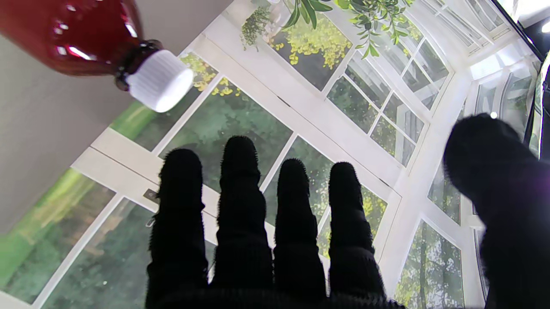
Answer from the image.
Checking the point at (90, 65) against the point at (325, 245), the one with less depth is the point at (90, 65).
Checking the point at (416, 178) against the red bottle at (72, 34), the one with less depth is the red bottle at (72, 34).
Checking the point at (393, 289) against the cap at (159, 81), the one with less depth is the cap at (159, 81).
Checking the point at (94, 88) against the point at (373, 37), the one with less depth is the point at (94, 88).
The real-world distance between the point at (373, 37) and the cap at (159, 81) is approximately 29.3 in.
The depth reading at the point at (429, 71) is 31.3 in.
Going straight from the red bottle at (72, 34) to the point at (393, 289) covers 30.4 in.
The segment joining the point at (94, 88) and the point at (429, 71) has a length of 36.0 in.
